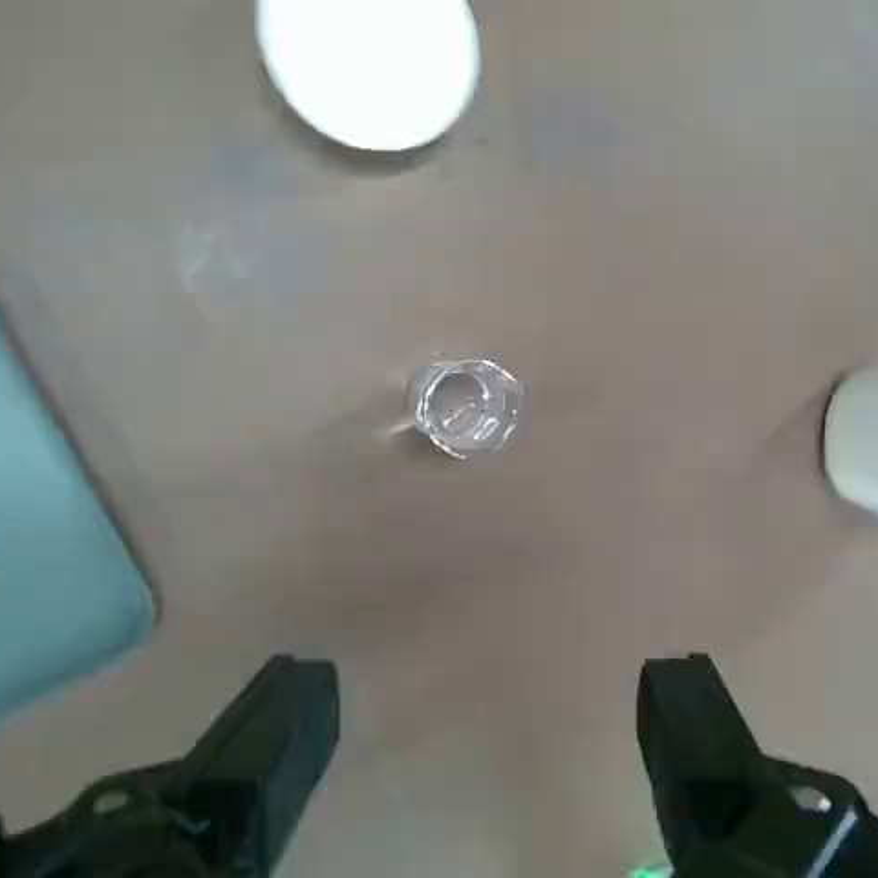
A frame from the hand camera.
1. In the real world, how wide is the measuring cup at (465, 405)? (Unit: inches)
3.0
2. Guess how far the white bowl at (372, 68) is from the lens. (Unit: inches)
16.6
